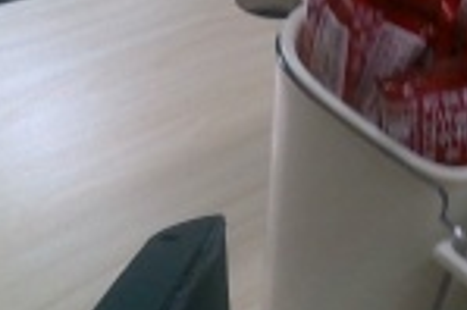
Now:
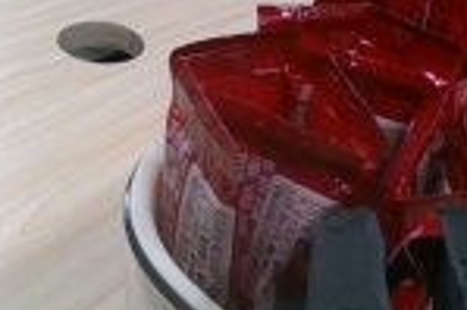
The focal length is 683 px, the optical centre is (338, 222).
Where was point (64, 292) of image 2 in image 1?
[224, 183]
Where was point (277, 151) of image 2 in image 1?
[385, 2]
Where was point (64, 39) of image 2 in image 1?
[240, 0]
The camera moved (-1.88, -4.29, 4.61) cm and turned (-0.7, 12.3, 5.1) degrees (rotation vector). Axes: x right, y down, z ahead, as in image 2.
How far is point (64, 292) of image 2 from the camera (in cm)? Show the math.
In image 1: (224, 183)
Lens distortion: small
With the camera's turn undone = (224, 183) rotated by (0.7, -12.3, -5.1) degrees = (62, 190)
Disparity in y = 190 - 292 = -102 px
Pixels from centre = 190 - 222 = -32 px
Depth = (focal length * move down - pixels from centre * move ahead) / disparity = (683 * (-4.29) - (-32) * 4.61) / (-102) = (-2930.07 - (-147.52)) / (-102) = -2782.55 / (-102) = 27.3 cm
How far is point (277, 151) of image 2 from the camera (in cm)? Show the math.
In image 1: (385, 2)
Lens distortion: small
With the camera's turn undone = (385, 2) rotated by (0.7, -12.3, -5.1) degrees = (217, -7)
Disparity in y = -7 - 151 = -158 px
Pixels from centre = -7 - 222 = -229 px
Depth = (focal length * move down - pixels from centre * move ahead) / disparity = (683 * (-4.29) - (-229) * 4.61) / (-158) = (-2930.07 - (-1055.69)) / (-158) = -1874.38 / (-158) = 11.9 cm
